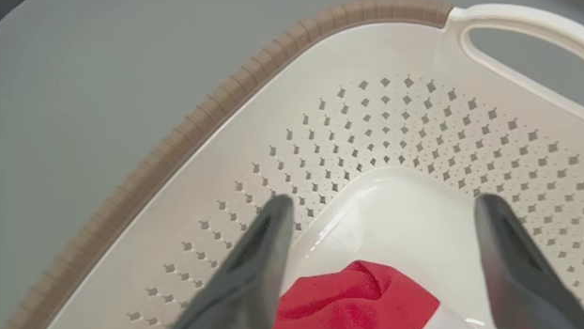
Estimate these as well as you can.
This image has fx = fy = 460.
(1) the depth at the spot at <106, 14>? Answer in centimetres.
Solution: It's about 43.1 cm away.
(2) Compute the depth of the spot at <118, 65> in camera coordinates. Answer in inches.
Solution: 15.9 in, roughly.
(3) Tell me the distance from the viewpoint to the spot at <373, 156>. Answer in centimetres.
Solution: 28.4 cm, roughly.
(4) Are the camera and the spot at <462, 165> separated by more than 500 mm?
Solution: No.
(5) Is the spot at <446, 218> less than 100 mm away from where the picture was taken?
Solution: No.
